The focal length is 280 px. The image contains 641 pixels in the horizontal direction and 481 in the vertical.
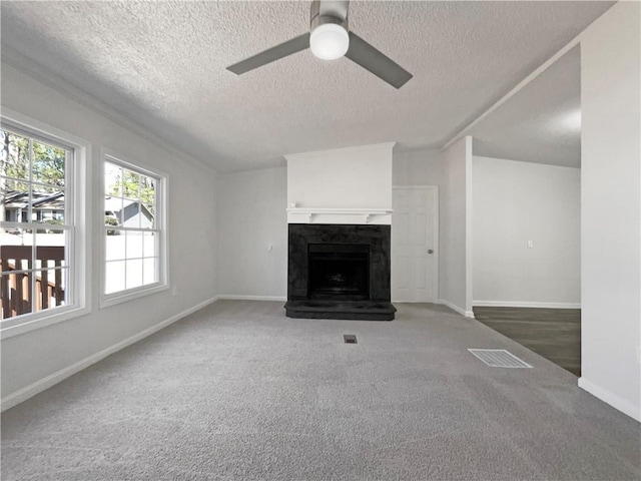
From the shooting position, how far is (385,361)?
263 cm

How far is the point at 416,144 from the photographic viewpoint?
4695 mm

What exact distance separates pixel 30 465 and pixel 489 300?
5.67 meters

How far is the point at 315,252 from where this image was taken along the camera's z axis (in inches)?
177

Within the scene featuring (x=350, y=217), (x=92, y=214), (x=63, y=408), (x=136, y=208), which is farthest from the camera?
(x=350, y=217)

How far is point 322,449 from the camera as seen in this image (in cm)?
150

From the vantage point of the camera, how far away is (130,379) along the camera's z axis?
7.34 feet

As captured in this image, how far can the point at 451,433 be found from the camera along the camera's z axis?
5.36ft

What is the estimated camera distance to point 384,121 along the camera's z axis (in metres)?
3.51

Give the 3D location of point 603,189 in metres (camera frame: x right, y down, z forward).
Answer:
(1.96, -0.35, 1.96)

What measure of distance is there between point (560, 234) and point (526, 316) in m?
1.71

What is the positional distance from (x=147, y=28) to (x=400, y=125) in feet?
9.48

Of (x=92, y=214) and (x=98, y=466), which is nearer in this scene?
(x=98, y=466)

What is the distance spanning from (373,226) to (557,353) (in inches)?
103

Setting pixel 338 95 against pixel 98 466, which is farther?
pixel 338 95

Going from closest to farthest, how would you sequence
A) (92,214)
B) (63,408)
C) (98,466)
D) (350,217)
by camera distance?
(98,466), (63,408), (92,214), (350,217)

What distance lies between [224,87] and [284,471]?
2.75 metres

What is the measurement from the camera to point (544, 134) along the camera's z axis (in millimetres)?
3783

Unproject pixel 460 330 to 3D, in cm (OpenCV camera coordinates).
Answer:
(177, 113, 357)

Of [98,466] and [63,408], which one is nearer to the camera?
[98,466]

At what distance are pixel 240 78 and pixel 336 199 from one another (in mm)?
2424

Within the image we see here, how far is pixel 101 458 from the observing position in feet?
4.71

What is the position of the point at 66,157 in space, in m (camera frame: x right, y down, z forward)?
(-2.18, -0.71, 2.43)
